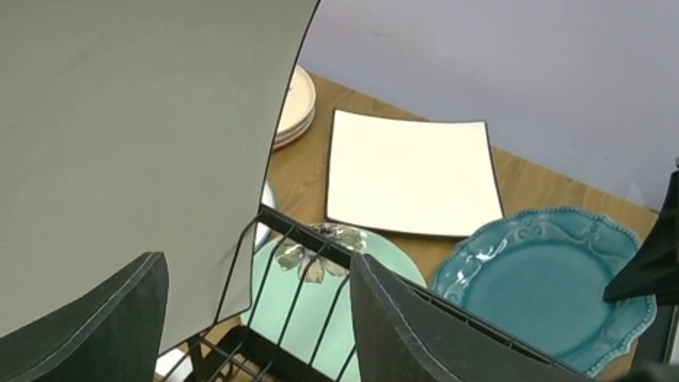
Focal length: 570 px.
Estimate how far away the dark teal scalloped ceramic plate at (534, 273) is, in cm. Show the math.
Actual size ≈ 16.6 cm
Opposite edges: (477, 232), (648, 324)
Apparent size = √((648 - 477)² + (324 - 232)²) = 194 px
Depth = focal length × actual size / apparent size = 570 × 16.6 / 194 = 48.8 cm
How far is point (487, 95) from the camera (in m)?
0.83
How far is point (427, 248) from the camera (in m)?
0.66
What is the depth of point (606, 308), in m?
0.48
